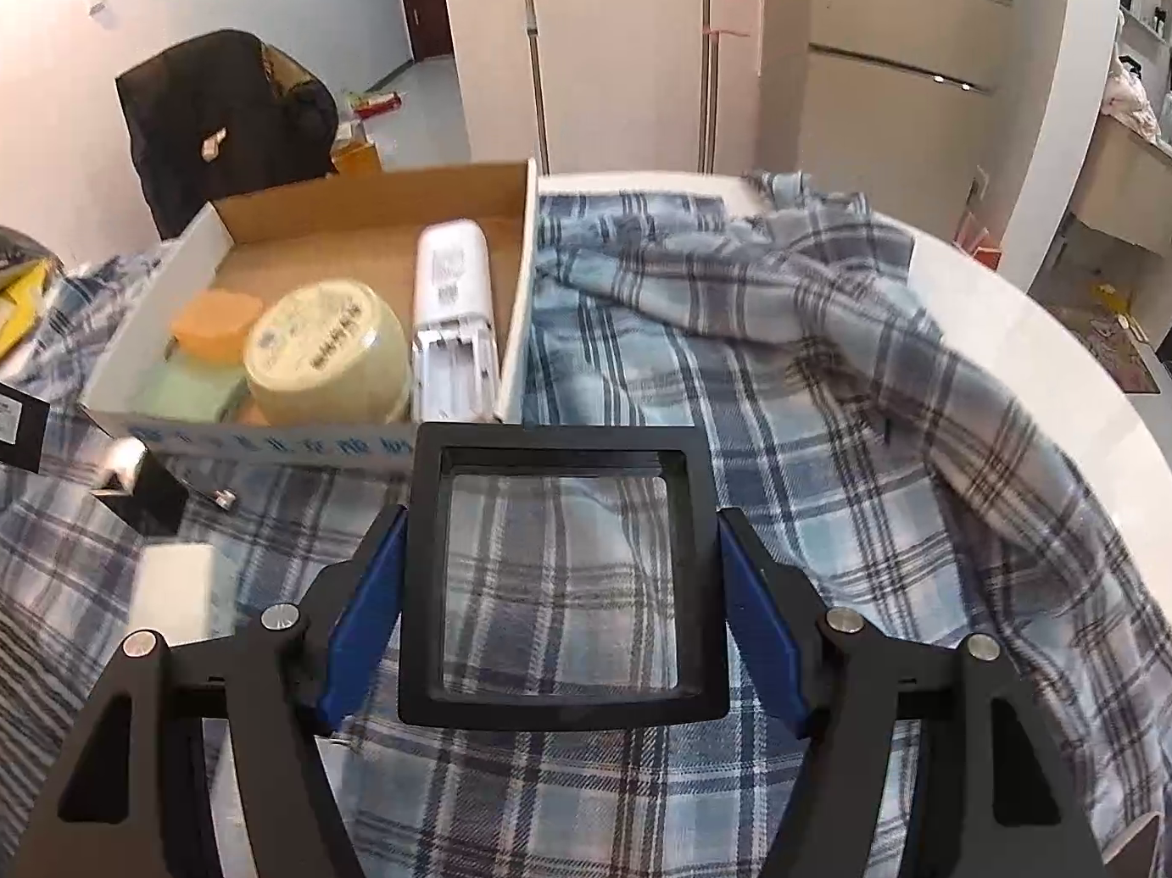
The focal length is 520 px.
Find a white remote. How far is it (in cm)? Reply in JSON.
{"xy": [455, 322], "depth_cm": 24.1}
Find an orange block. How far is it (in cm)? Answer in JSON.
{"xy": [216, 324], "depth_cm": 24.0}
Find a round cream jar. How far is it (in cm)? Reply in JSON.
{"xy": [326, 352], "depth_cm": 19.0}
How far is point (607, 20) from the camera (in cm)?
123.4
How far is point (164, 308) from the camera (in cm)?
26.0
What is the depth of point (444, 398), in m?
0.220
